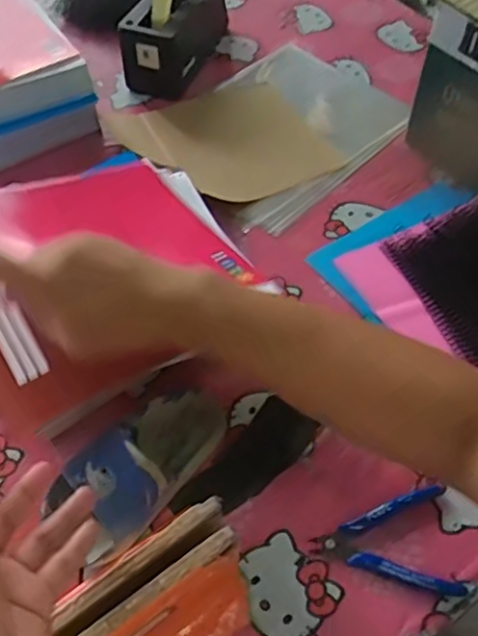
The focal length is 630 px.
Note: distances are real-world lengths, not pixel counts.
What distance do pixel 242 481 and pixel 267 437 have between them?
0.05 meters

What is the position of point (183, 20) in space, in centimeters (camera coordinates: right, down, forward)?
(-7.1, -38.3, 81.8)

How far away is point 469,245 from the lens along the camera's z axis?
73.9 cm

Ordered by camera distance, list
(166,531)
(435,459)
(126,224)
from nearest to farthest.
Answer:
(435,459)
(166,531)
(126,224)

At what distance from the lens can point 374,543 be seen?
1.702 feet

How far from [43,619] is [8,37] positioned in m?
0.81

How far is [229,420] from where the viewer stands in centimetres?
58.5

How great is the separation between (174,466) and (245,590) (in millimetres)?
121

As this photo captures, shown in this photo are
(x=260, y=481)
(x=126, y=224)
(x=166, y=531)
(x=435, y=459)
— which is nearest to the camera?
(x=435, y=459)

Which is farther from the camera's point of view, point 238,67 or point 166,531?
point 238,67

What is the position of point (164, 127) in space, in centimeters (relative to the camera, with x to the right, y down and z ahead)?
(-9.5, -24.4, 81.1)

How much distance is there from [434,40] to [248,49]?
33.9cm

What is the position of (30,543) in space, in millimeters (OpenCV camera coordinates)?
(-126, 136, 376)

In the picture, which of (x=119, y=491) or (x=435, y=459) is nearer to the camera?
(x=435, y=459)

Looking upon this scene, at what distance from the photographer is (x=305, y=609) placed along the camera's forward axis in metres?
0.48

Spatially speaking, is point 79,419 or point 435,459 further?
point 79,419

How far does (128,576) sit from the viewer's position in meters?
0.40

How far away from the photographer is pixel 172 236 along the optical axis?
626 mm

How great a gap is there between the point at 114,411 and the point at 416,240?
0.38m

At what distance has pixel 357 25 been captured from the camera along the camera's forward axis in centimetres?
98.9

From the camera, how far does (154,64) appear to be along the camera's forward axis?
0.82 metres

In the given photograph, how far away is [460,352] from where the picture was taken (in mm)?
616

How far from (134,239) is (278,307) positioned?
31.4 centimetres
